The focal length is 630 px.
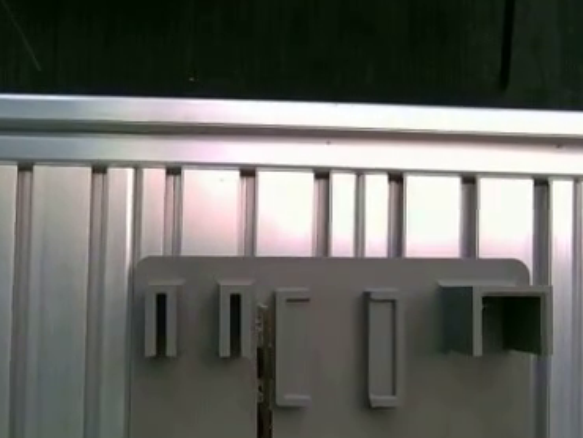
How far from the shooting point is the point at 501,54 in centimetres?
120.1

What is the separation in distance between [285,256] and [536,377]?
14.9 centimetres

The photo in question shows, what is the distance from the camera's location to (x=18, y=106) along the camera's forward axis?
322 millimetres

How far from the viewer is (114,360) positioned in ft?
1.03

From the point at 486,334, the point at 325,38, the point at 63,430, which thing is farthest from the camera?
the point at 325,38

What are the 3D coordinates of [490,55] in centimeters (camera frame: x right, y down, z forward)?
(36.4, -29.9, 122.6)

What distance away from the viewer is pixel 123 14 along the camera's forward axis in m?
1.15

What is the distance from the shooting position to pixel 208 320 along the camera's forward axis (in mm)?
317

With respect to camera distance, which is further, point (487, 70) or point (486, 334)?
point (487, 70)

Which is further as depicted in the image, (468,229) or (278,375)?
(468,229)

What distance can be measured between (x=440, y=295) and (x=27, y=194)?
22.4 centimetres

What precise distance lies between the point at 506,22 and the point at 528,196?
0.89m

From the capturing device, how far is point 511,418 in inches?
13.06

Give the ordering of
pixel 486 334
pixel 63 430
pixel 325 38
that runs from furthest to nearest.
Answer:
1. pixel 325 38
2. pixel 486 334
3. pixel 63 430

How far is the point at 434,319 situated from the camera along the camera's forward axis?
332 millimetres

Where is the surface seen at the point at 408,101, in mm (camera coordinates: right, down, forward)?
(211, -213, 1196)

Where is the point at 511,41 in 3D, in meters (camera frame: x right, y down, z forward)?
(0.383, -0.310, 1.172)

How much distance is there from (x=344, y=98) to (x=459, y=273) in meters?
0.88

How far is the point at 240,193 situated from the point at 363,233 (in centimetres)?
6.9

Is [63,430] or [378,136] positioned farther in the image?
[378,136]

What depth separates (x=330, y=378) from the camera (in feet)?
1.05

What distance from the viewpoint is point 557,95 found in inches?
48.60

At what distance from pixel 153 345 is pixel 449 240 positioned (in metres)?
0.17
